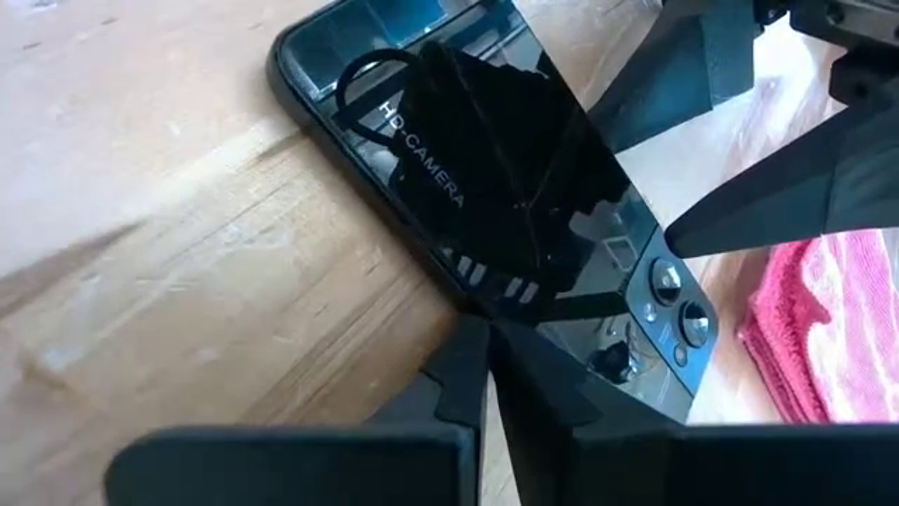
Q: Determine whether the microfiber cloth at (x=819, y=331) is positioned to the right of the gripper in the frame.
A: yes
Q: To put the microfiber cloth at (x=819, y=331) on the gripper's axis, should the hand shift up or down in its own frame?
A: down
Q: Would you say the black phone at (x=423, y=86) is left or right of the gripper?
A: left
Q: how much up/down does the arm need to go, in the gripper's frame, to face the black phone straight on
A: up: 5.7 cm
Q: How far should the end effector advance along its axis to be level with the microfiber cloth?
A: 7.3 cm
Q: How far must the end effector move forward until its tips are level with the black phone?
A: 1.7 cm
